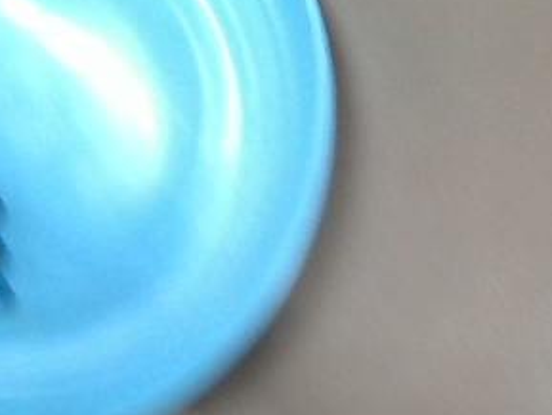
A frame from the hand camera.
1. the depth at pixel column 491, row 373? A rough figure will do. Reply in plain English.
From the lens, pixel column 491, row 373 is about 23 cm away.
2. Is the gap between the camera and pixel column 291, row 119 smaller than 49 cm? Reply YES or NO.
YES
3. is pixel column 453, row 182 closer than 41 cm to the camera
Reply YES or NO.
YES
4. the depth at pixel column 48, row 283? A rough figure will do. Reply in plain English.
Relative to the camera, pixel column 48, row 283 sits at a depth of 24 cm.
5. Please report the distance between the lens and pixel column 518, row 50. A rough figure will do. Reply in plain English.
Along the camera's viewing axis, pixel column 518, row 50 is 23 cm out.
